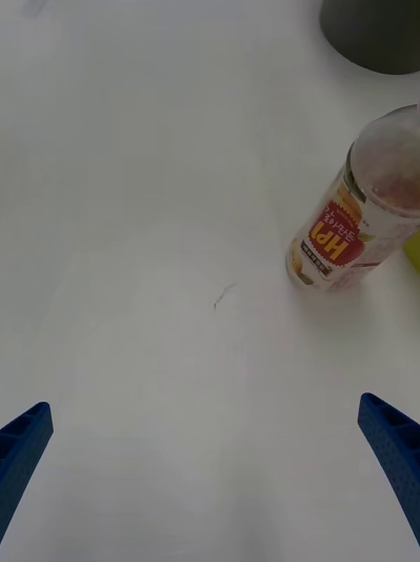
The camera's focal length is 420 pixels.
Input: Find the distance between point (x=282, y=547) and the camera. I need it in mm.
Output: 287 millimetres
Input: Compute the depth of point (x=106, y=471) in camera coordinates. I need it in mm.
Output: 285 millimetres
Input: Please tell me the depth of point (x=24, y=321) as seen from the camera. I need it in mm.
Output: 315 millimetres
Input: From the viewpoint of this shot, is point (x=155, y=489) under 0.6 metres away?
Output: yes
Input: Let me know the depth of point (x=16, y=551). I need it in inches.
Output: 10.2 inches
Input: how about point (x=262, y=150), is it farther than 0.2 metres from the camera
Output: yes
